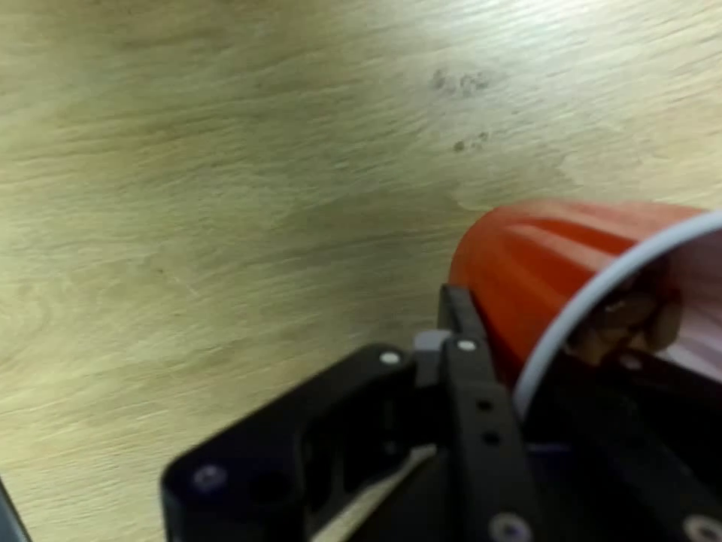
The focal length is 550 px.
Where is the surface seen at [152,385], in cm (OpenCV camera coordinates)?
(-12.4, 6.8, 32.8)

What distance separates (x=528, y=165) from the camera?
260 mm

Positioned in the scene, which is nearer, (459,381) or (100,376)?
(459,381)

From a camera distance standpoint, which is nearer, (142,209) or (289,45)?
(289,45)

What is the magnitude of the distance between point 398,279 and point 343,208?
0.046 m

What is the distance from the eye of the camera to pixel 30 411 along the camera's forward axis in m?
0.347

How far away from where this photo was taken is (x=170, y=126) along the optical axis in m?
0.282

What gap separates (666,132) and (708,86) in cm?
2.4

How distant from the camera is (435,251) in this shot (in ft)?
0.915

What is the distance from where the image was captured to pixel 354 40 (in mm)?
257

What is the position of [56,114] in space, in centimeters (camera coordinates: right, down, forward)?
(-16.0, -8.2, 29.0)

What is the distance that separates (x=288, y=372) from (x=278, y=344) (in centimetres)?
1.7

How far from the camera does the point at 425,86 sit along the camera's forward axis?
258 millimetres

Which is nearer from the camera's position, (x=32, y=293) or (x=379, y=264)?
(x=379, y=264)

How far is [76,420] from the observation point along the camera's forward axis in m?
0.344

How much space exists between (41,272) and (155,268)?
0.071m

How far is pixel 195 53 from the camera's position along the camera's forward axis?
0.270m
